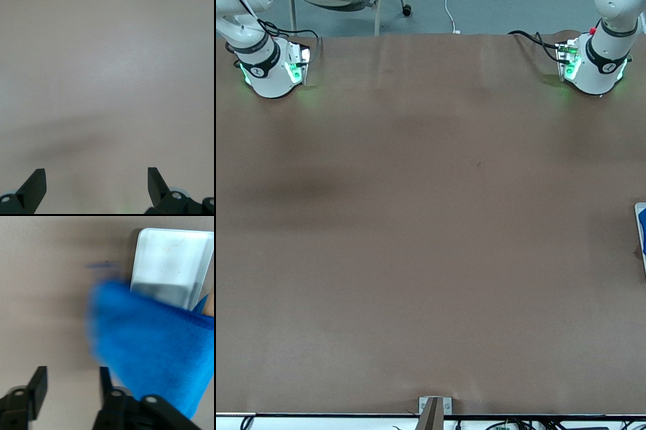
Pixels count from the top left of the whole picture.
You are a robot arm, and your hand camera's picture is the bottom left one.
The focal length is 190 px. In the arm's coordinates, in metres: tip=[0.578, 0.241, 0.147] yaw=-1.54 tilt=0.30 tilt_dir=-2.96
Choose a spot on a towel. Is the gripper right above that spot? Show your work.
Towel: at (159, 340)
Going straight down, the gripper lands at: (73, 314)
Gap right in the image ~ 0.098 m
Gap up in the image ~ 0.004 m
Image right, in the arm's axes = (cos(yaw), sin(yaw)) = (cos(-1.54), sin(-1.54)) = (0.031, -1.000)
Image up, in the arm's axes = (-sin(yaw), cos(yaw)) = (1.000, 0.031)
Move = gap right * image right + gap up * image up = 0.098 * (0.031, -1.000) + 0.004 * (1.000, 0.031) = (0.007, -0.098) m
Goal = tip + move = (0.578, 0.241) + (0.007, -0.098) = (0.585, 0.143) m
Length of the move = sqrt(0.007**2 + (-0.098)**2) = 0.098 m
Lined up (within 0.02 m)? 0.098 >= 0.02, so no
